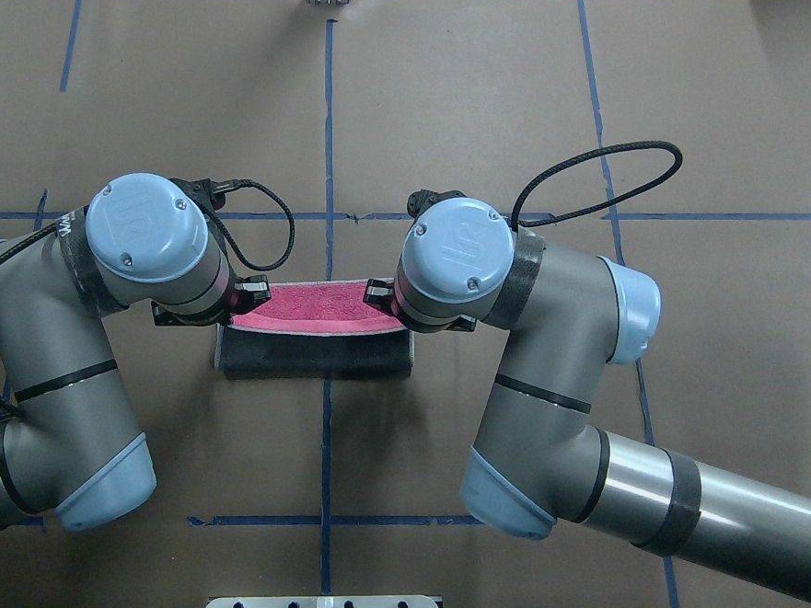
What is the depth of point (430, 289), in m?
0.482
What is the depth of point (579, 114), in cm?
96.7
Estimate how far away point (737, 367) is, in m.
0.824
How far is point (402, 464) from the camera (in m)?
0.781
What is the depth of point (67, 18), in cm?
101.9
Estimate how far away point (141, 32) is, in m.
1.012
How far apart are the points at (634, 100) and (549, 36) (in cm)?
16.9
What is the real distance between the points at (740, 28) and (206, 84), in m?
0.846
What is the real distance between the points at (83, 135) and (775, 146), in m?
1.010
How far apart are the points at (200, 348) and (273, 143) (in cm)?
31.9
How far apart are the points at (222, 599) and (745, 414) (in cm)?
66.8
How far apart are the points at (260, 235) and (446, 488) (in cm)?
41.1
